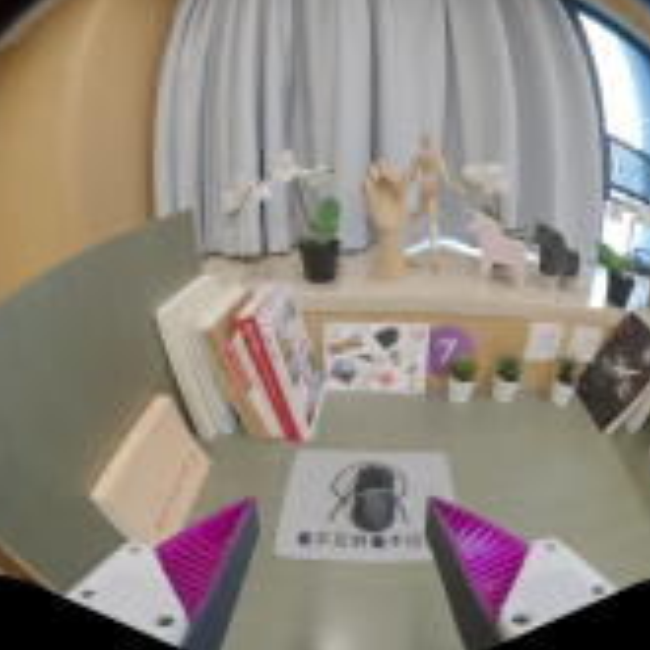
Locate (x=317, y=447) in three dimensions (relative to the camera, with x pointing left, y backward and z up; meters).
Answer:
(0.015, -0.571, -0.210)

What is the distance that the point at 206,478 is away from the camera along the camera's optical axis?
508 millimetres

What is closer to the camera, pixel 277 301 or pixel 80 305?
pixel 80 305

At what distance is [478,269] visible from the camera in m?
0.79

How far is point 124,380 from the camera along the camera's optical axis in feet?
1.35

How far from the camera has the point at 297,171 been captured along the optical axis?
571 millimetres

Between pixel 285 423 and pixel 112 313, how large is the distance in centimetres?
34.0

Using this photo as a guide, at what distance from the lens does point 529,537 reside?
357mm

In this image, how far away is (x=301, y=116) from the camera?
89.2 centimetres

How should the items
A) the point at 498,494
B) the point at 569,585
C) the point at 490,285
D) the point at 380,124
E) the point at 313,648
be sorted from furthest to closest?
the point at 380,124, the point at 490,285, the point at 498,494, the point at 313,648, the point at 569,585

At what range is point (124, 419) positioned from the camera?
0.40 m

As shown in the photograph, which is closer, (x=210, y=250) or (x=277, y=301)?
(x=277, y=301)

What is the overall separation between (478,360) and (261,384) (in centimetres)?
44.3

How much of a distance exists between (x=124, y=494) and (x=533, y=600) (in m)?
0.44

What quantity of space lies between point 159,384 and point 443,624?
532 millimetres

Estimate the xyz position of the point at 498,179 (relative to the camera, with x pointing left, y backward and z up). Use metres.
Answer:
(-0.382, -0.657, 0.342)

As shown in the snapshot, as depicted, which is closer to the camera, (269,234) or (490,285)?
(490,285)

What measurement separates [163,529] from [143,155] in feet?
3.15

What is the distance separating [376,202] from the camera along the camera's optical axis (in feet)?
2.03

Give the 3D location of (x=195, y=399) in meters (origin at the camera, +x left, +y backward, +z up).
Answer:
(0.228, -0.563, -0.125)

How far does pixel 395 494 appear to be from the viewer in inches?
18.27

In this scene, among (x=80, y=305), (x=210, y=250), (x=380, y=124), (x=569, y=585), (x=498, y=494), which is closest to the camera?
(x=569, y=585)

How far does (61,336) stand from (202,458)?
12.78 inches
